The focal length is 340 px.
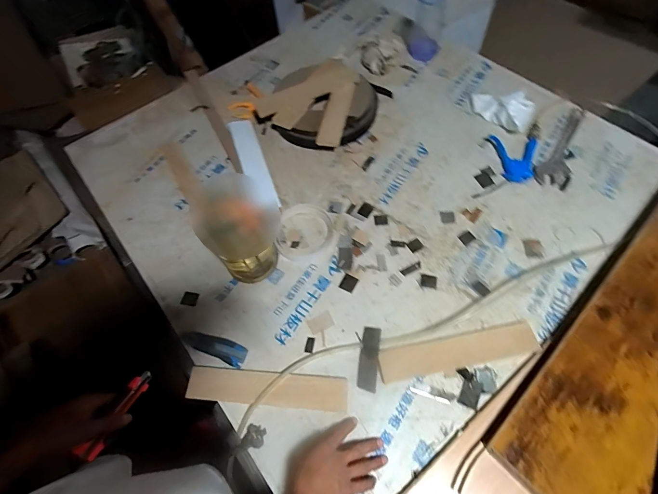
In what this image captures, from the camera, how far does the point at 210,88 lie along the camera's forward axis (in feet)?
3.656

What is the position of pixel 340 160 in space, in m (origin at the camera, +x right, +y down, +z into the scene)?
(0.030, -0.229, 0.913)

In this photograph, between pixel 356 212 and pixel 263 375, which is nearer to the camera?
pixel 263 375

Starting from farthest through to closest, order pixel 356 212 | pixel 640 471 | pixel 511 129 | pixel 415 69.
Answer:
pixel 415 69, pixel 511 129, pixel 356 212, pixel 640 471

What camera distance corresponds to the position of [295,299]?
2.400 feet

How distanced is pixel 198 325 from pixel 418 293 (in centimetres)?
46.2

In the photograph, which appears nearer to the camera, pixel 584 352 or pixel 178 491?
pixel 178 491

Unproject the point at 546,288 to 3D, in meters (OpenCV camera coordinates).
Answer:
(0.451, 0.086, 0.713)

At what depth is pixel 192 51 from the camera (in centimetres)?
232.8

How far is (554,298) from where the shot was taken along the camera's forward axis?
703mm

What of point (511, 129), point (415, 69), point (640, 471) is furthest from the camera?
point (415, 69)

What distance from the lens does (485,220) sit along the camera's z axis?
798 mm

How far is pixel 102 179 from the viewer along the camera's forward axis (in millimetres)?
923

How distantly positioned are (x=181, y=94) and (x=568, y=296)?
1.188 metres

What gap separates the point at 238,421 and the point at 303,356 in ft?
0.530

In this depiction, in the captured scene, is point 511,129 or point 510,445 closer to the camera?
point 510,445

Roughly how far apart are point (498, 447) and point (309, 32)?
132.0 cm

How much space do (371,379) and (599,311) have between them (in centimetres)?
44.1

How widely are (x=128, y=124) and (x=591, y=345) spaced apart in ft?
4.178

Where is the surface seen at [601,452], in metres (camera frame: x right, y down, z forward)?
(0.425, 0.320, 0.537)

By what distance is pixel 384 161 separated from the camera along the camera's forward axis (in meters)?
0.904

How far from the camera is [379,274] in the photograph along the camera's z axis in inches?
29.41

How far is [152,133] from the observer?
3.366ft
